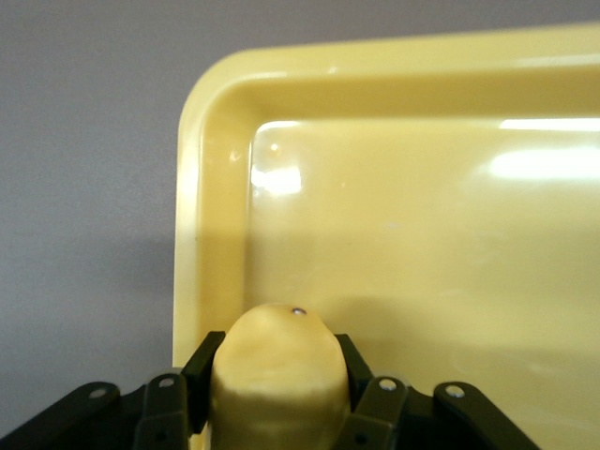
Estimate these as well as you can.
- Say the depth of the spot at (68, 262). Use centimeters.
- 24.4 centimeters.
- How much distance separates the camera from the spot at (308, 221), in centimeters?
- 19.5 centimeters.
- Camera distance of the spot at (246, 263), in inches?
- 8.2 inches.
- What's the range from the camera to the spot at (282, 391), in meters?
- 0.112 meters.
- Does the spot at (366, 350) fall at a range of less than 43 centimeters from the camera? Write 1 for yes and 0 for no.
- 1
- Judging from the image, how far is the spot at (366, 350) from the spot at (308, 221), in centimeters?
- 7.4 centimeters.
